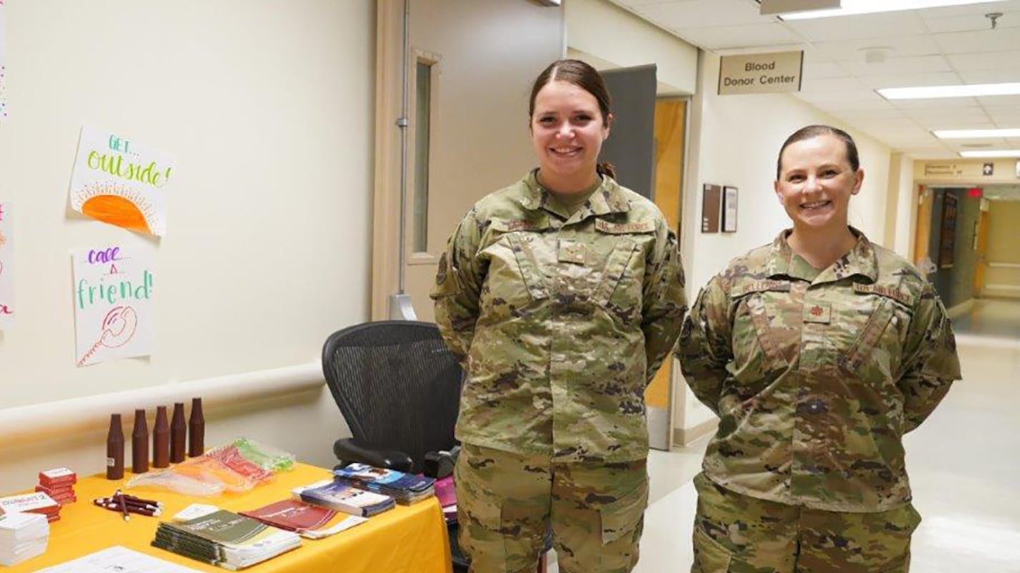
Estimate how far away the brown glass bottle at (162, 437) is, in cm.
229.1
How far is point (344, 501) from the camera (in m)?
2.018
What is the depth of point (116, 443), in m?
2.199
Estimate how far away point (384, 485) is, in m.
2.133
